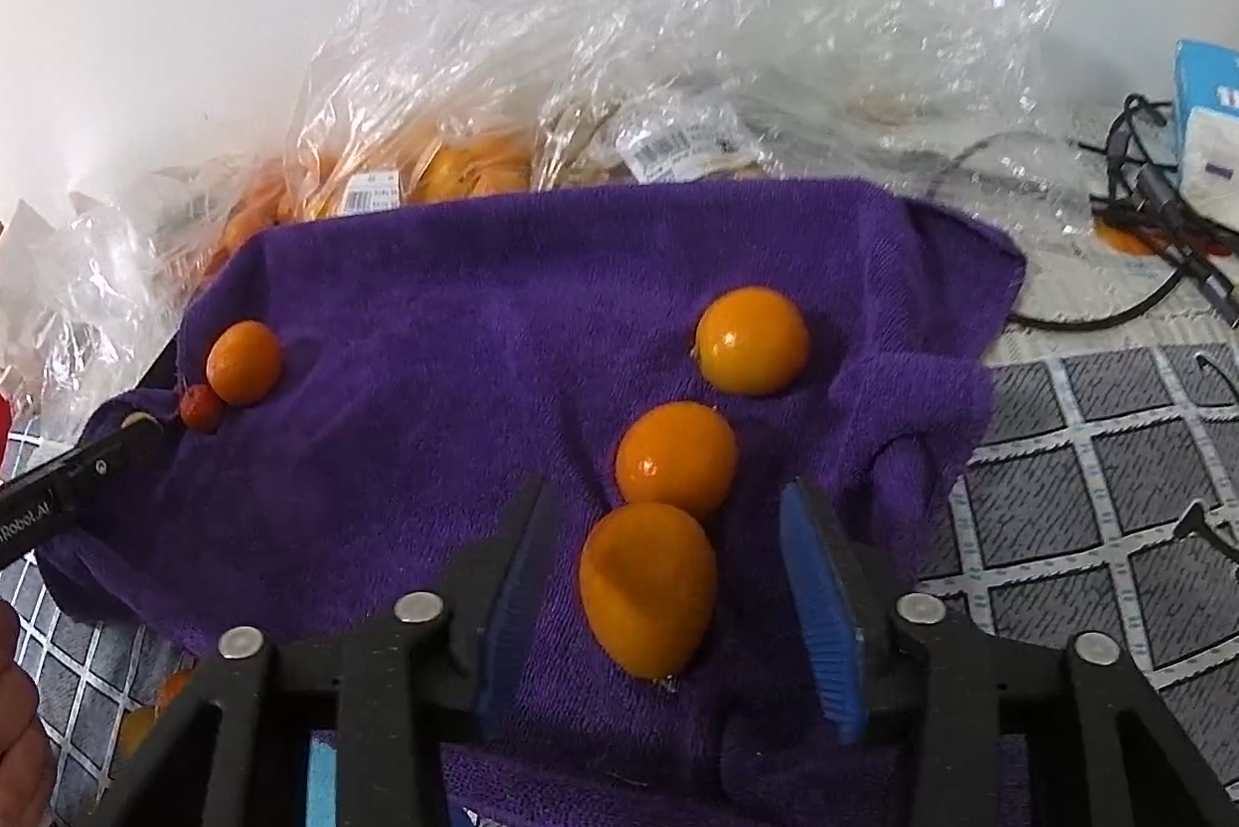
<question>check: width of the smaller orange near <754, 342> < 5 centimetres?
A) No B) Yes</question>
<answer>B) Yes</answer>
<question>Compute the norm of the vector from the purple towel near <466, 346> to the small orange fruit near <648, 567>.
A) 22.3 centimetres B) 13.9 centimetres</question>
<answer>B) 13.9 centimetres</answer>
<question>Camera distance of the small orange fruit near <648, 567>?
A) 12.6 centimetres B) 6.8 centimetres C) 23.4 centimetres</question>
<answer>A) 12.6 centimetres</answer>
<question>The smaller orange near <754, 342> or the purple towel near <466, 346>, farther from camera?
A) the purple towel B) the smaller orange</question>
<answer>A) the purple towel</answer>
